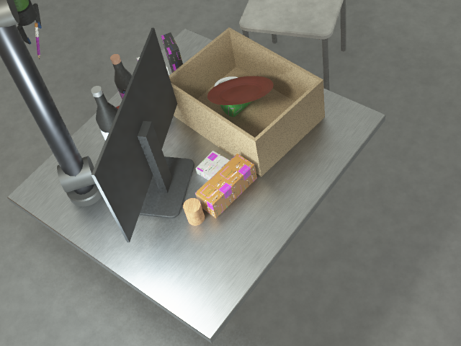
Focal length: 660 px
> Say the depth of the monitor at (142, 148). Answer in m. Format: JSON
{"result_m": 1.84}
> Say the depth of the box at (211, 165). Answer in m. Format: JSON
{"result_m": 2.02}
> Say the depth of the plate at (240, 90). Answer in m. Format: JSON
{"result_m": 2.05}
